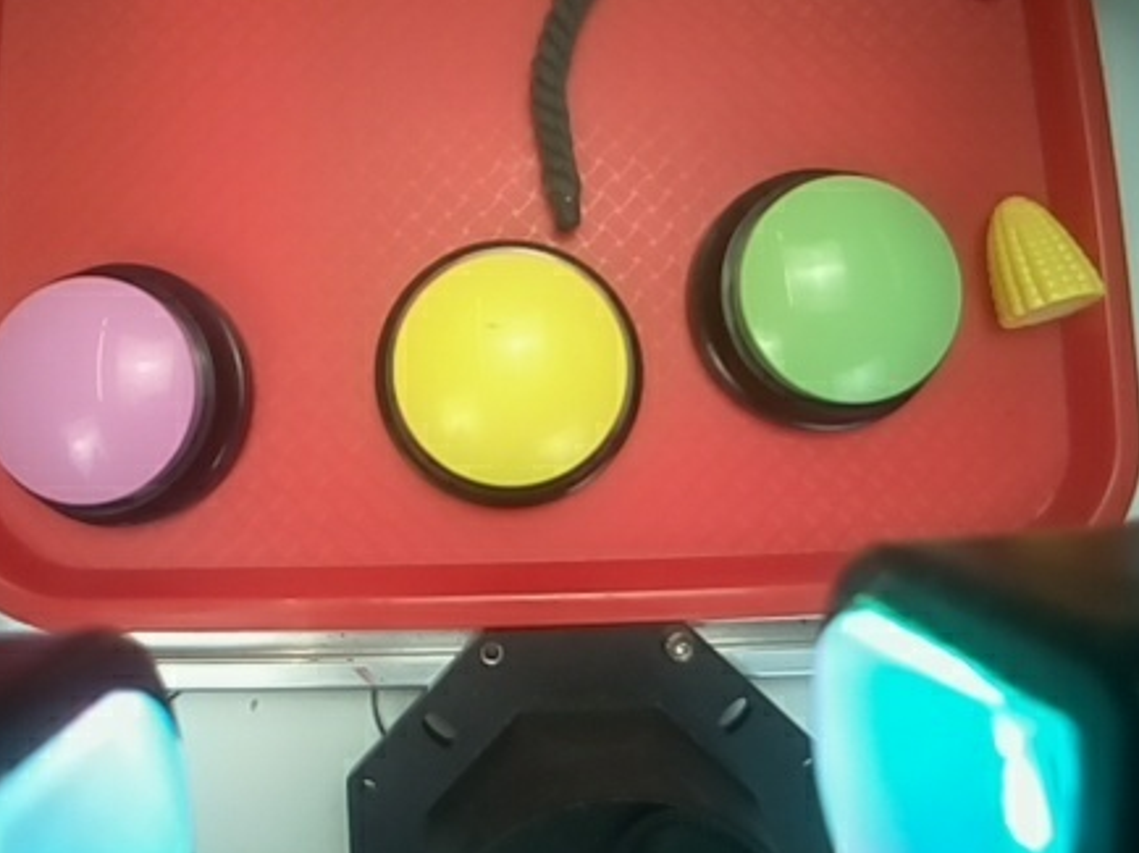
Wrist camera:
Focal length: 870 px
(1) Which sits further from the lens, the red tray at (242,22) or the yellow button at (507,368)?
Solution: red tray
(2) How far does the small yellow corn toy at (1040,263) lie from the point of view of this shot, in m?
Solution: 0.273
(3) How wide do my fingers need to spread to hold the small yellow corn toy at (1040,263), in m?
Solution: 0.029
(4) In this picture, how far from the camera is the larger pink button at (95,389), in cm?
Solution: 24.7
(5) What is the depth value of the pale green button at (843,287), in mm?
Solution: 258
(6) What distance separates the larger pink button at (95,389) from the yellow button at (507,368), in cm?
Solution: 11.9
